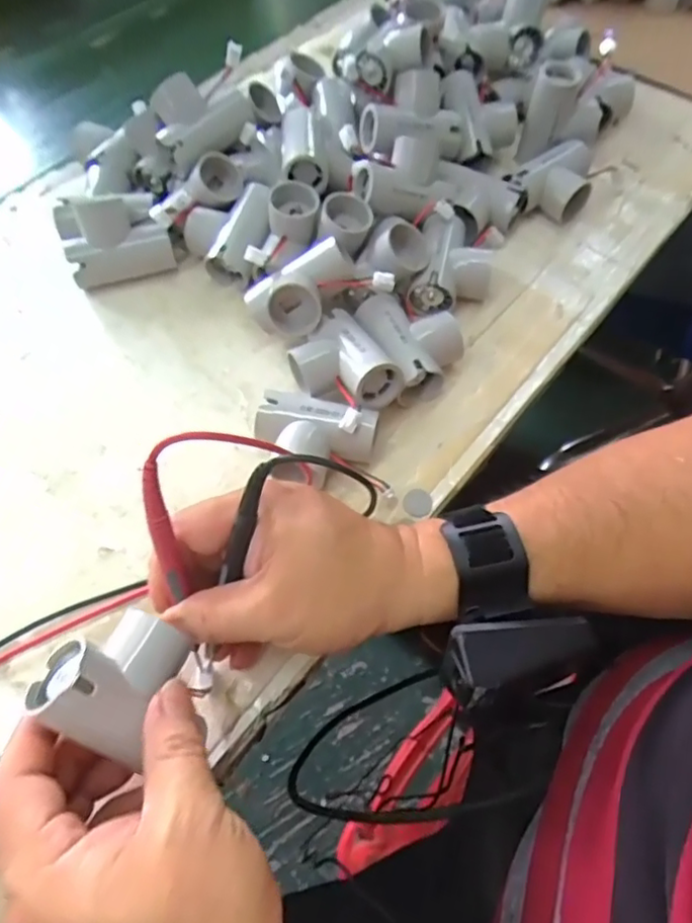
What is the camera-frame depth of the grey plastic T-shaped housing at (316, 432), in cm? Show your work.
Opposite edges: (256, 412), (374, 441)
Actual size across the view ≈ 7.6 cm
Size in pixels = sqrt((374 - 256)^2 + (441 - 412)^2) = 122 px
Focal length ≈ 610 px
Depth = focal length * actual size / size in pixels = 610 * 7.6 / 122 = 38.0 cm
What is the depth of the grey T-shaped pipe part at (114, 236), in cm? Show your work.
Opposite edges: (64, 253), (167, 229)
Actual size across the view ≈ 7.8 cm
Size in pixels = sqrt((167 - 64)^2 + (253 - 229)^2) = 106 px
Depth = focal length * actual size / size in pixels = 610 * 7.8 / 106 = 44.9 cm
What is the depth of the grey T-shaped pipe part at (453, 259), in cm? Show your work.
Opposite edges: (441, 202), (441, 311)
Actual size across the view ≈ 8.0 cm
Size in pixels = 311 - 202 = 109 px
Depth = focal length * actual size / size in pixels = 610 * 8.0 / 109 = 44.8 cm
